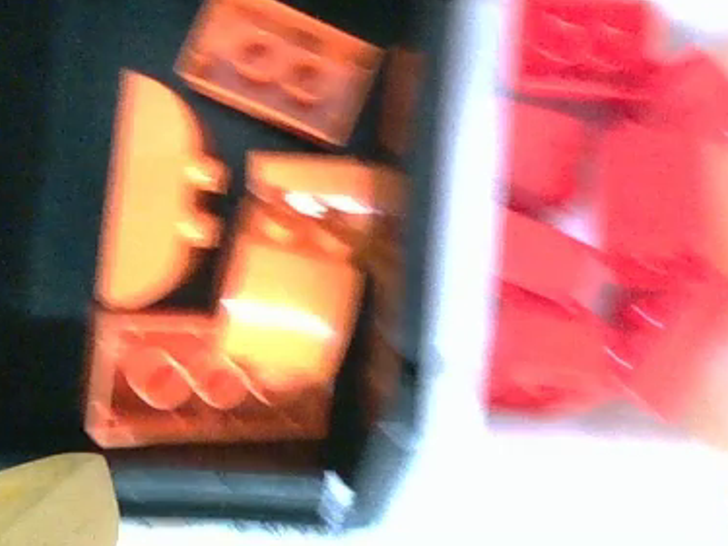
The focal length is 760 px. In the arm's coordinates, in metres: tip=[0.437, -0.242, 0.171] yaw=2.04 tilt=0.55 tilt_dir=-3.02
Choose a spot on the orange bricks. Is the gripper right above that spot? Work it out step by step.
Orange bricks: pixel (280, 61)
Spot straight below the gripper: (335, 354)
Gap right in the image ≈ -0.014 m
Gap up in the image ≈ 0.085 m
Image right, in the arm's axes = (cos(yaw), sin(yaw)) = (cos(2.04), sin(2.04)) = (-0.452, 0.892)
Image up, in the arm's axes = (-sin(yaw), cos(yaw)) = (-0.892, -0.452)
Move = gap right * image right + gap up * image up = -0.014 * (-0.452, 0.892) + 0.085 * (-0.892, -0.452) = (-0.069, -0.051) m
New position = tip + move = (0.437, -0.242) + (-0.069, -0.051) = (0.368, -0.293) m
Distance to move = sqrt((-0.069)^2 + (-0.051)^2) = 0.086 m
Lined up (within 0.02 m)? 0.086 >= 0.02, so no
